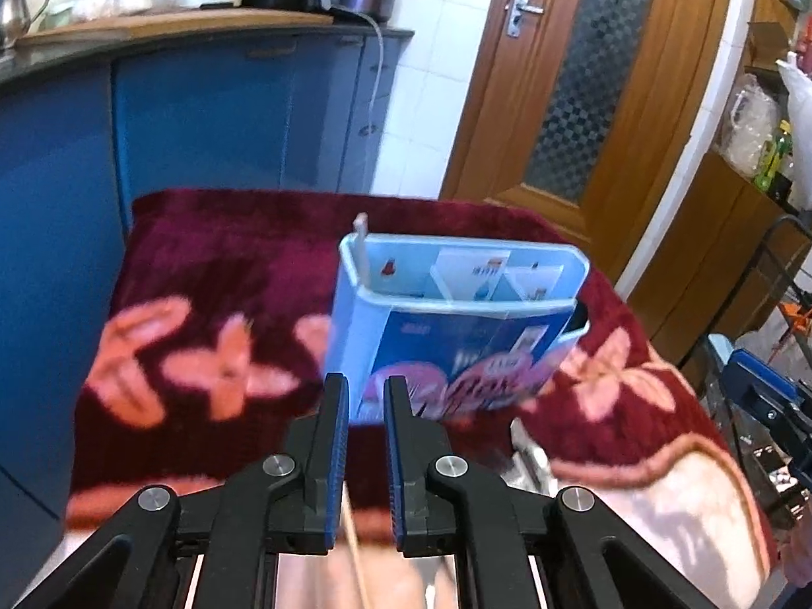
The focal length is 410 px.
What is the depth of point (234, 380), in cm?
28.8
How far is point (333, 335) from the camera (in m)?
0.27
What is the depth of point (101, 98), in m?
0.40
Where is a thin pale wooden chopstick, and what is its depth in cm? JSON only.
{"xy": [354, 542], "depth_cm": 19.9}
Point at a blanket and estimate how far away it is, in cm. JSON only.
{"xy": [214, 336], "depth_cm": 30.5}
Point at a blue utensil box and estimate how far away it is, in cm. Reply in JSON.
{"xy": [478, 322], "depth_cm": 21.6}
